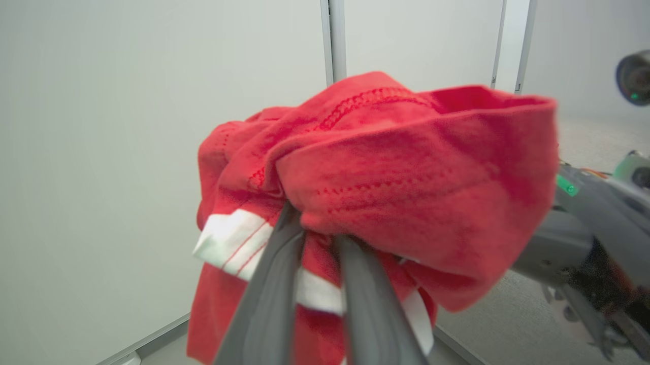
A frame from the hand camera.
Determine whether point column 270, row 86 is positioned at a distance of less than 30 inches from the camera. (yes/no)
yes
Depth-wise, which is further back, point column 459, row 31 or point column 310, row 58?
Point column 459, row 31 lies farther out.
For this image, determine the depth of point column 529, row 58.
44.3 inches from the camera.
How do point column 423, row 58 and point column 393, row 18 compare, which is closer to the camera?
Point column 393, row 18, it seems.
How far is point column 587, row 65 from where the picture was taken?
36.9 inches, roughly.
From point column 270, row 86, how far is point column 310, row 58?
Estimated: 5.5 inches.
